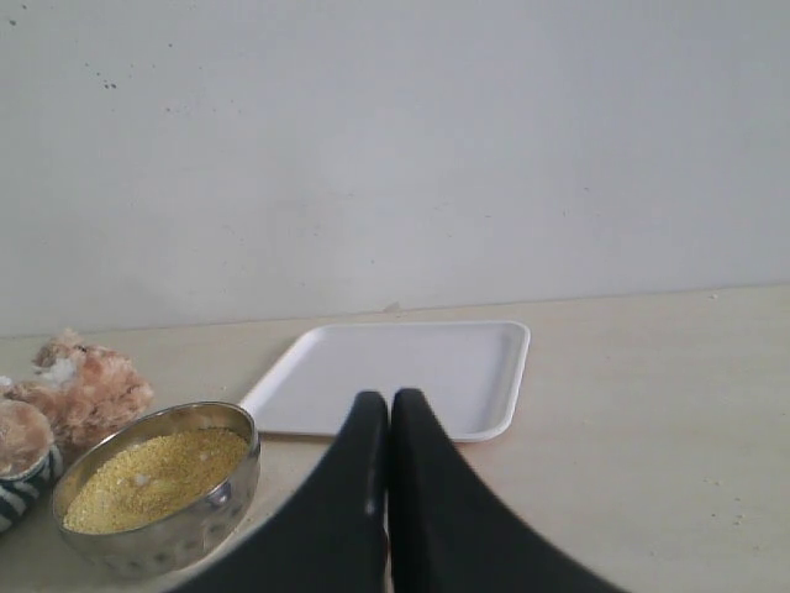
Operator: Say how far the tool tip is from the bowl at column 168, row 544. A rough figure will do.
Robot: 0.32 meters from the fingertips.
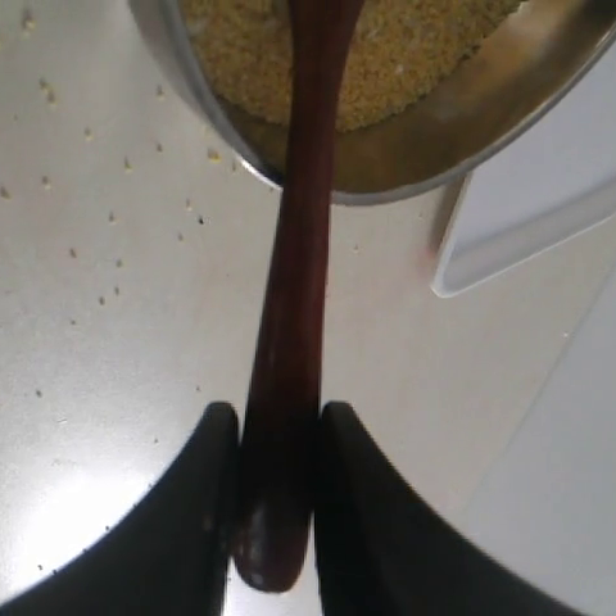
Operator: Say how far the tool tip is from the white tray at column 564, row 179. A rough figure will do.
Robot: 0.30 meters from the fingertips.
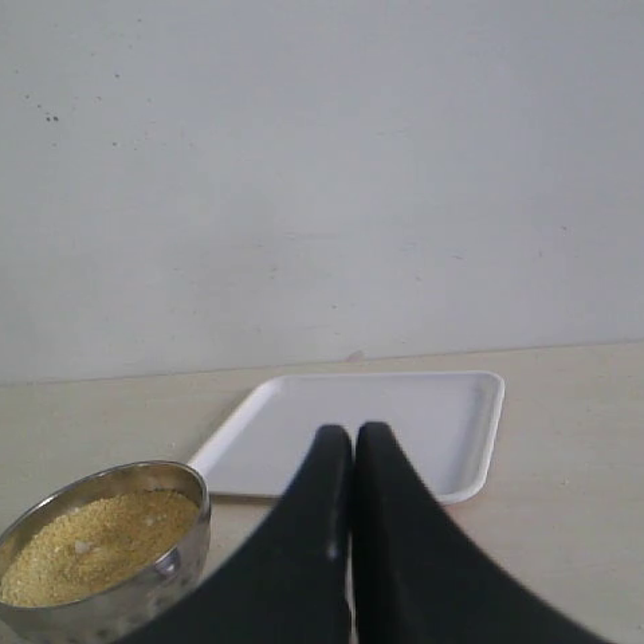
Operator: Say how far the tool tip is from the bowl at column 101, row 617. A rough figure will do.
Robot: 0.33 meters from the fingertips.
